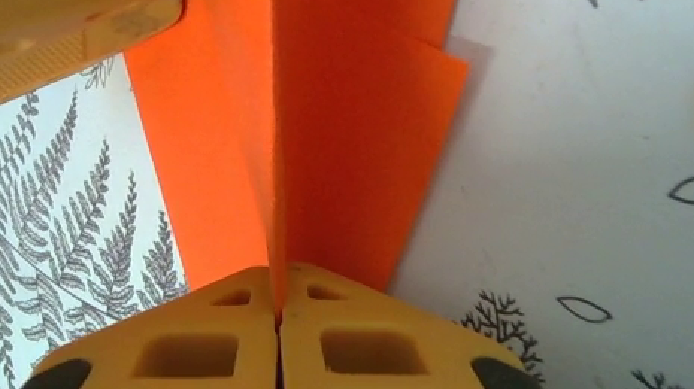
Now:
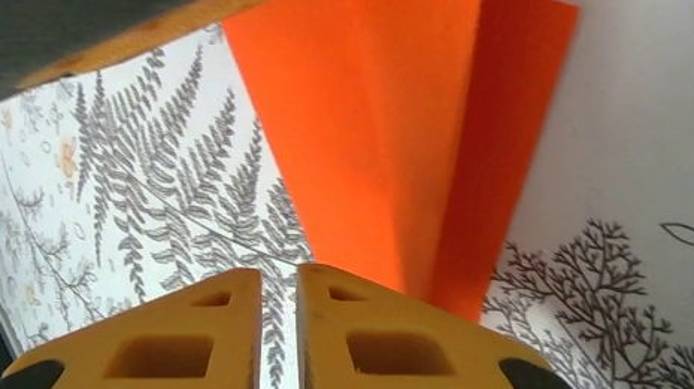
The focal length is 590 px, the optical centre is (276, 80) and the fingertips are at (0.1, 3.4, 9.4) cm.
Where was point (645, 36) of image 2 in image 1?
[531, 81]
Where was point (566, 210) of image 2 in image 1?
[456, 281]
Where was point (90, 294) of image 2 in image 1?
out of view
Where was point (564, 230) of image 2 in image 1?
[455, 304]
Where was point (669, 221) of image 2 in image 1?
[566, 294]
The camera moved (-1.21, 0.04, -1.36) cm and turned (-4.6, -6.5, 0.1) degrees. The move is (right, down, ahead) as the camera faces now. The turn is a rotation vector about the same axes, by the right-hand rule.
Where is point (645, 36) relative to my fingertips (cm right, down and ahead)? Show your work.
Same point in image 1: (531, 81)
Lens distortion: small, but the point shifts too little to triangulate reliably
Depth by eye ≈ 8.2 cm
Right of the camera = (x − centre x) × depth ÷ focal length = (645 − 276) × 8.2 ÷ 590 = 5.1 cm
Down from the camera = (y − centre y) × depth ÷ focal length = (36 − 80) × 8.2 ÷ 590 = -0.6 cm
From the fingertips = (right, down, depth) − fingertips = (5.1, -0.6, 8.2) − (0.1, 3.4, 9.4) = (5.0, -4.0, -1.2) cm
Between the fingers? no
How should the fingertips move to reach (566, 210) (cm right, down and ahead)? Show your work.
Same point in image 1: (456, 281)
Lens distortion: small
With the camera's turn undone = (456, 281) rotated by (4.6, 6.5, -0.1) degrees = (527, 236)
Parallax in x = 527 − 566 = -39 px
Pixels from centre = 527 − 276 = 251 px
Depth = (focal length × move right − pixels from centre × move ahead) ÷ parallax = (590 × (-1.21) − 251 × (-1.36)) ÷ (-39) = (-713.9 − (-341.36)) ÷ (-39) = -372.54 ÷ (-39) = 9.6 cm
Right of the camera = (x − centre x) × depth ÷ focal length = (566 − 276) × 9.6 ÷ 590 = 4.7 cm
Down from the camera = (y − centre y) × depth ÷ focal length = (210 − 80) × 9.6 ÷ 590 = 2.1 cm
From the fingertips = (right, down, depth) − fingertips = (4.7, 2.1, 9.6) − (0.1, 3.4, 9.4) = (4.6, -1.3, 0.2) cm
Between the fingers? maybe
